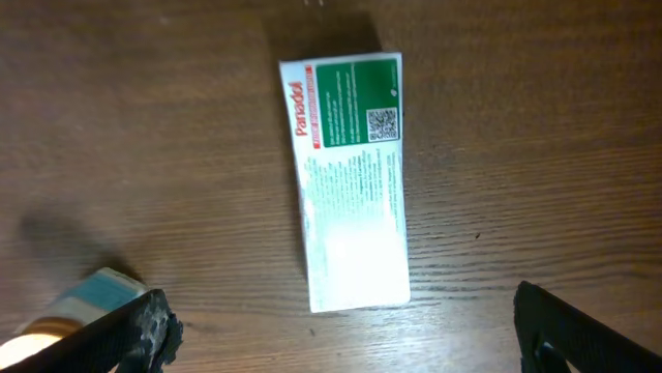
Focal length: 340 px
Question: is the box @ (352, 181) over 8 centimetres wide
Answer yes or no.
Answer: No

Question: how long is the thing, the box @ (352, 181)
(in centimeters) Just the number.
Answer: 12.0

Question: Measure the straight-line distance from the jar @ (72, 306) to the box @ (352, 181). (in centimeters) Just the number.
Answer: 14.1

